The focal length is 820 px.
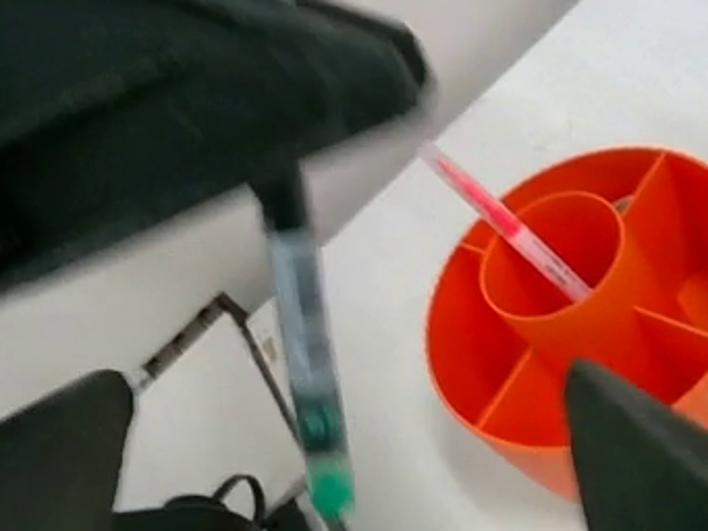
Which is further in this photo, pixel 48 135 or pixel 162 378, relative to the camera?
pixel 162 378

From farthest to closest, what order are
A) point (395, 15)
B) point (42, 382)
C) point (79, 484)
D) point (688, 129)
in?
point (42, 382)
point (395, 15)
point (688, 129)
point (79, 484)

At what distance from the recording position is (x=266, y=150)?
0.440ft

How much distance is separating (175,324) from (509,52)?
34.3 cm

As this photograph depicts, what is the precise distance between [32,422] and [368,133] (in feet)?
0.22

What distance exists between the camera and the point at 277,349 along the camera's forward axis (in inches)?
23.40

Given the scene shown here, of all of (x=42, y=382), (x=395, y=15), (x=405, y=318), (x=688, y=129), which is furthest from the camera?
(x=42, y=382)

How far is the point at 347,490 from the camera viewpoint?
0.17 metres

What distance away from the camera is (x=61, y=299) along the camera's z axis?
619 millimetres

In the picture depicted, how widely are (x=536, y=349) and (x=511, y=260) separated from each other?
0.04 m

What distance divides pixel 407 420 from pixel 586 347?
0.18 meters

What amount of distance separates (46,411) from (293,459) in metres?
0.41

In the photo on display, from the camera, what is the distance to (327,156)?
0.439 feet

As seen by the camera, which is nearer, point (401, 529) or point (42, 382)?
point (401, 529)

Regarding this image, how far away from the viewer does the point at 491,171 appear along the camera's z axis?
0.56 metres

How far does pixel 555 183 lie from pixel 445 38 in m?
0.27

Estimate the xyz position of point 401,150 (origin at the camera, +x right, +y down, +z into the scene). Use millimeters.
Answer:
(38, -91, 653)

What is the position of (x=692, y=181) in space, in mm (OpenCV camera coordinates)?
(145, -36, 348)

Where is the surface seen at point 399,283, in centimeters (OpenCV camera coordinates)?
(3.1, 1.2, 55.1)

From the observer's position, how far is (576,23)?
0.59 meters

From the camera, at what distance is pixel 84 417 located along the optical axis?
0.401 feet

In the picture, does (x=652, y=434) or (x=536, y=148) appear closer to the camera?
(x=652, y=434)

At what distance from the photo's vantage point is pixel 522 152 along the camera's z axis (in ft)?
1.81
